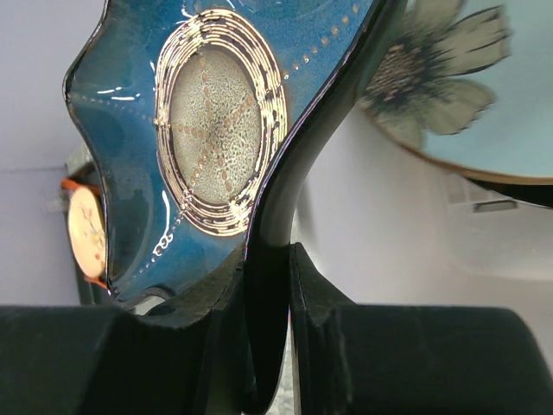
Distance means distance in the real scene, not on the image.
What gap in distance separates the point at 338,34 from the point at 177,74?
0.094 m

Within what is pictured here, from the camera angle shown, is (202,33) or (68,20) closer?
(202,33)

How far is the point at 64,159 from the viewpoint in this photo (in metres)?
0.845

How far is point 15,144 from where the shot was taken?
27.49 inches

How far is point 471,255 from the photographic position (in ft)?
0.884

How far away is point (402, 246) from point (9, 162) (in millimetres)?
877

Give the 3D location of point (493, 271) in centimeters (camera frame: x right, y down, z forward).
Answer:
(16.6, 5.2, 26.4)

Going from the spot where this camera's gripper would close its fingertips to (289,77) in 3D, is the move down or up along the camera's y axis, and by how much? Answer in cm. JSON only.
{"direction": "up", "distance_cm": 6.9}

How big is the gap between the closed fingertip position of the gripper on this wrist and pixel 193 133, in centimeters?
7.3

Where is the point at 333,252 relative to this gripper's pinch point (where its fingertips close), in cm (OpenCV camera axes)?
(5.9, 3.2, 21.6)

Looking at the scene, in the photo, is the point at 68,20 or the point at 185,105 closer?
the point at 185,105

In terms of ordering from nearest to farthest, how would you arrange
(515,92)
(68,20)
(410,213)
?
(515,92) → (410,213) → (68,20)

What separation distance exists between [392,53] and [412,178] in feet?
0.468

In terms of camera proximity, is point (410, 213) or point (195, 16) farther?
point (410, 213)

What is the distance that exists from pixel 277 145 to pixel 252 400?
94 millimetres

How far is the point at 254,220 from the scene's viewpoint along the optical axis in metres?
0.113

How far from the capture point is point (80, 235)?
788 mm

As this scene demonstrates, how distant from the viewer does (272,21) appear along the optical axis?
0.443 ft

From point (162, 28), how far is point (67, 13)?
331mm

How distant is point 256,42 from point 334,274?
0.274m

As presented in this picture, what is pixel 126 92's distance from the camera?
19.6 cm

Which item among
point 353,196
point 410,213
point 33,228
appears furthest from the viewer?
point 33,228

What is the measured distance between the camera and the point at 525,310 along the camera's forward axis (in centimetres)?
25.5

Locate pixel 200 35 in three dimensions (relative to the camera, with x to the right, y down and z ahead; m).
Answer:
(-0.040, -0.082, 0.162)

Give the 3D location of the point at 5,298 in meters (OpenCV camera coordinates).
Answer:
(-0.618, 0.207, 0.747)

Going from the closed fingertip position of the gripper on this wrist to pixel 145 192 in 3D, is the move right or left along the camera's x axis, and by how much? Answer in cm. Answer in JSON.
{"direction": "left", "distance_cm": 7.5}

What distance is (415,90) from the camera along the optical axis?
171 mm
